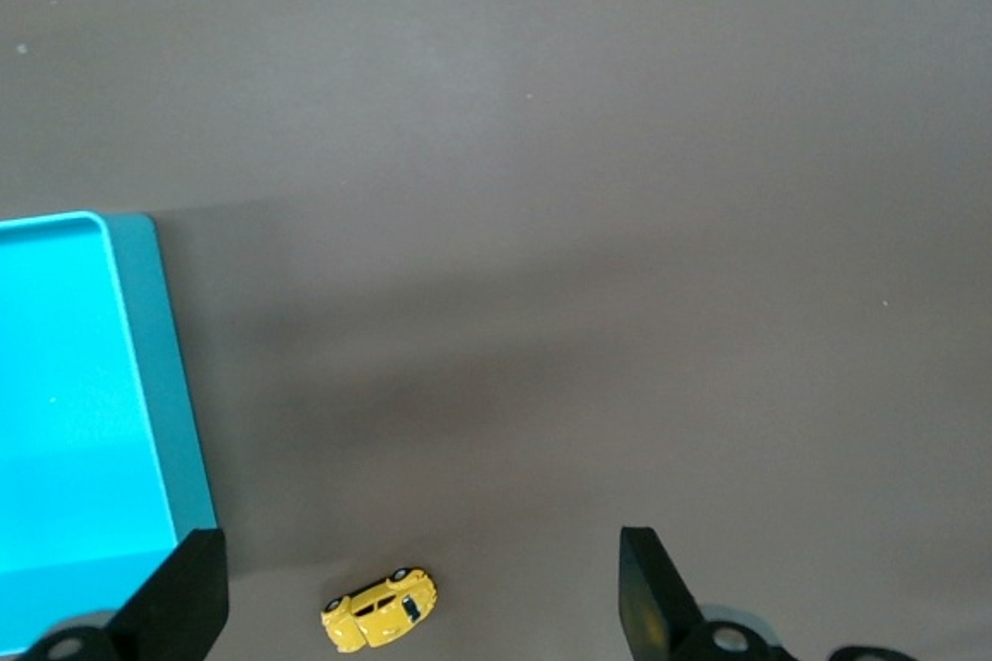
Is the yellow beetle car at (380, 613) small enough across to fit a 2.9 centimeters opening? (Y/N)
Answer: N.
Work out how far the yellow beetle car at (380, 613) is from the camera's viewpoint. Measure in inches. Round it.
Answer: About 23 inches.
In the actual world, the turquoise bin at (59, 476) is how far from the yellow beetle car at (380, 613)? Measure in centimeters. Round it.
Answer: About 30 centimeters.
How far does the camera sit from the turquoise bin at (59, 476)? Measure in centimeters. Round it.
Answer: About 57 centimeters.
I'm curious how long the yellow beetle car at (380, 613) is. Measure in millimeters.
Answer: About 106 millimeters.
